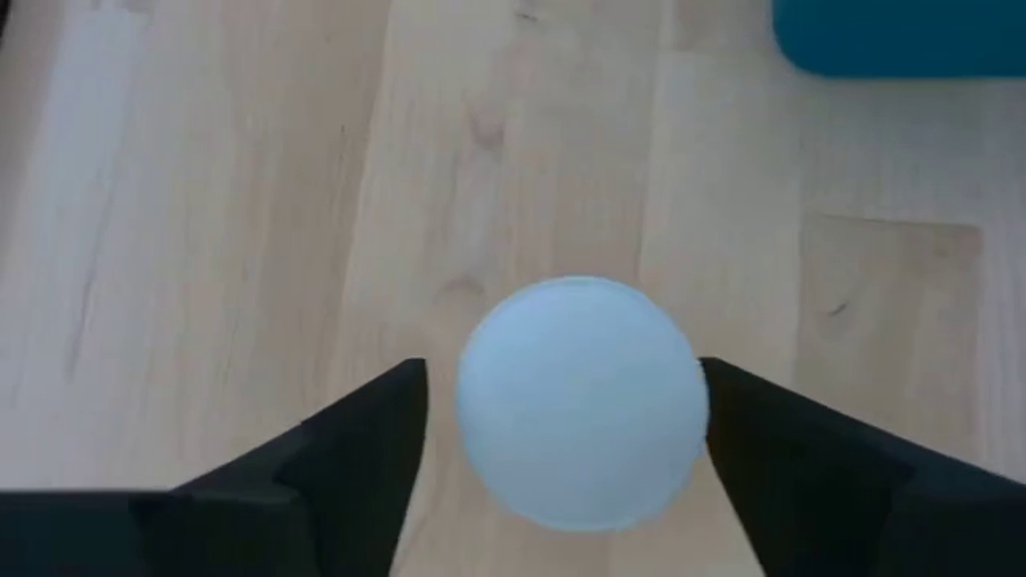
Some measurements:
[request] Give your best guess for how wide the small amber bottle is. Round it.
[reply] 4 cm
[request] Looking at this photo, what's the depth of the small amber bottle? Round it.
[reply] 9 cm
